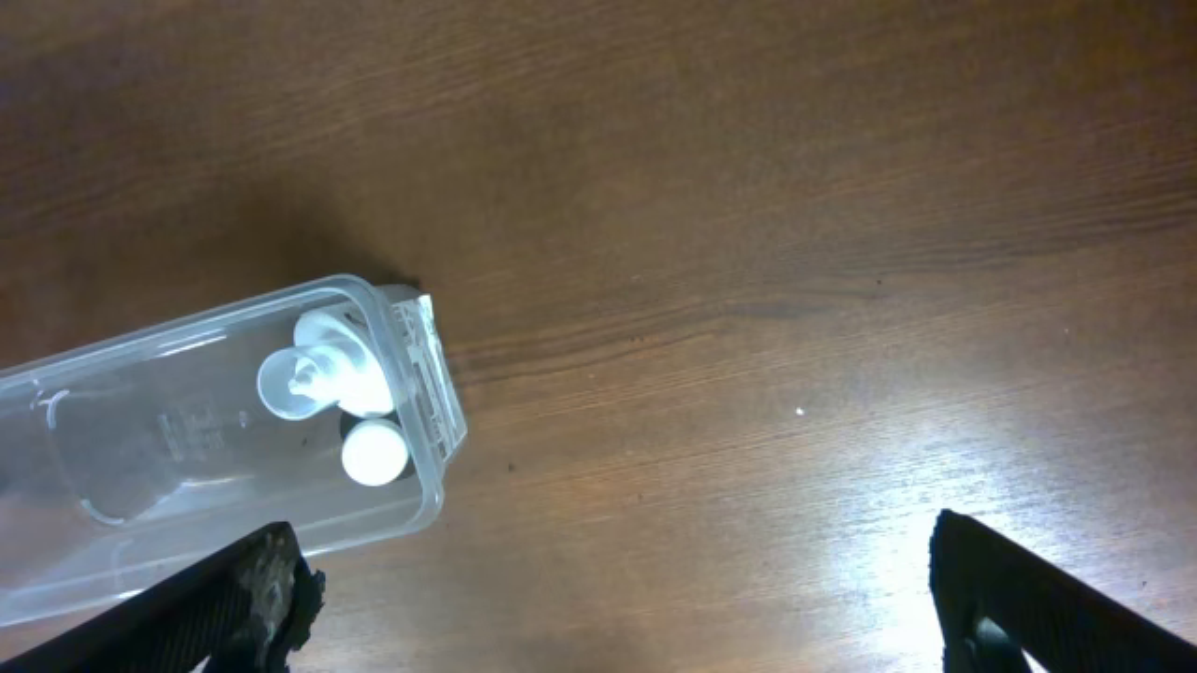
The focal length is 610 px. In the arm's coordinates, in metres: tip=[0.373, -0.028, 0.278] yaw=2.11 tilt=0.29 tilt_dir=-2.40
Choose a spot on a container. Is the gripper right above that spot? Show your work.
Container: pixel (156, 460)
Where the gripper would land: (624, 324)
Gap right in the image ≈ -0.325 m
Gap up in the image ≈ -0.101 m
Image right, in the arm's axes = (cos(yaw), sin(yaw)) = (cos(2.11), sin(2.11)) = (-0.513, 0.858)
Image up, in the arm's axes = (-sin(yaw), cos(yaw)) = (-0.858, -0.513)
Move = gap right × image right + gap up × image up = -0.325 × (-0.513, 0.858) + (-0.101) × (-0.858, -0.513) = (0.253, -0.227) m
Goal = tip + move = (0.373, -0.028) + (0.253, -0.227) = (0.626, -0.255) m
Distance to move = √(0.253² + (-0.227)²) = 0.340 m
Lined up (within 0.02 m)? 0.340 ≥ 0.02, so no
